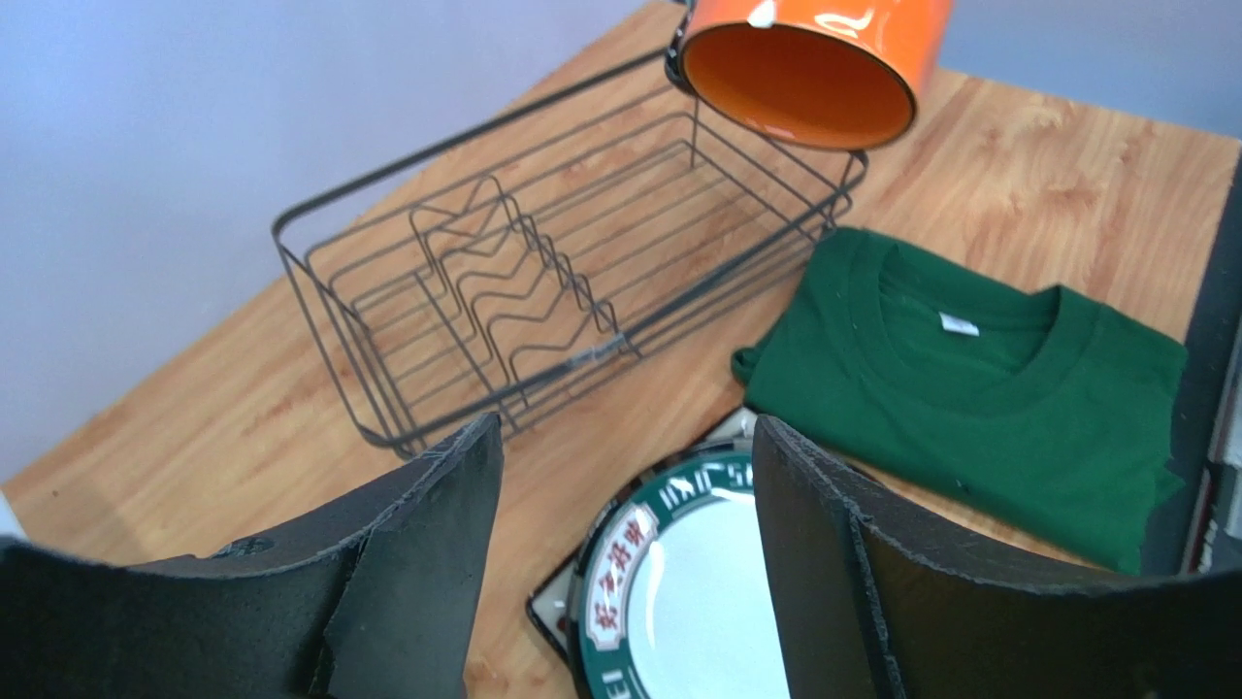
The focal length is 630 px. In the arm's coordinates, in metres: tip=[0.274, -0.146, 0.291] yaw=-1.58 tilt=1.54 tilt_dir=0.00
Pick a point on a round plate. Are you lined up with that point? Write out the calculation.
Round plate: at (674, 622)
Spot straight below the gripper: (682, 669)
Error right in the image: about -0.004 m
Error up in the image: about 0.025 m
Image right, in the arm's axes = (cos(yaw), sin(yaw)) = (cos(-1.58), sin(-1.58)) = (-0.009, -1.000)
Image up, in the arm's axes = (-sin(yaw), cos(yaw)) = (1.000, -0.009)
Move = error right * image right + error up * image up = -0.004 * (-0.009, -1.000) + 0.025 * (1.000, -0.009) = (0.025, 0.004) m
Goal = tip + move = (0.274, -0.146) + (0.025, 0.004) = (0.299, -0.142) m
Length of the move = sqrt(0.025^2 + 0.004^2) = 0.025 m
Lined up (within 0.02 m)? 0.025 >= 0.02, so no
